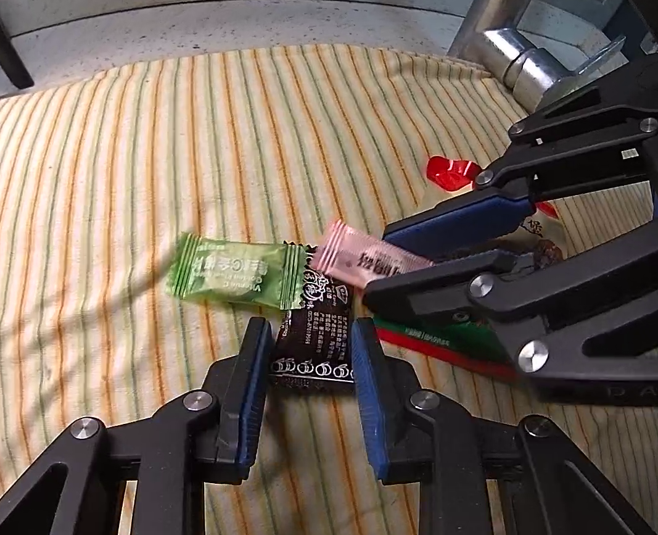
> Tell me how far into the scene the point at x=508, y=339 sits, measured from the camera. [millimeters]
84 mm
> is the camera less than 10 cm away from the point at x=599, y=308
yes
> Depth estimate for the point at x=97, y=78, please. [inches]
6.6 in
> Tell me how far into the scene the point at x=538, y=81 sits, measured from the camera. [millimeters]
190 mm
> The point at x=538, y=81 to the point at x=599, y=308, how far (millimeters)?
184 mm
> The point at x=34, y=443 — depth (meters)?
0.090 m
